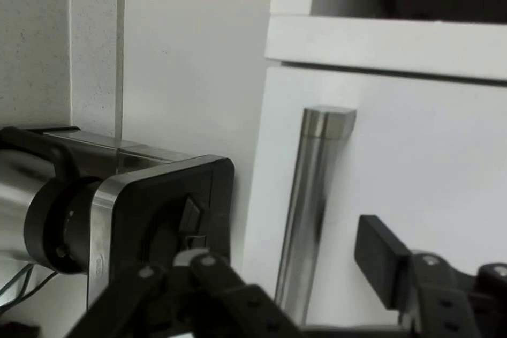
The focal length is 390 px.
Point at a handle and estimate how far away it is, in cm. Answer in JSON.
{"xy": [33, 142], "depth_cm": 48.7}
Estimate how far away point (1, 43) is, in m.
0.590
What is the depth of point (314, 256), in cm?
17.3
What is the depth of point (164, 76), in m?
0.642
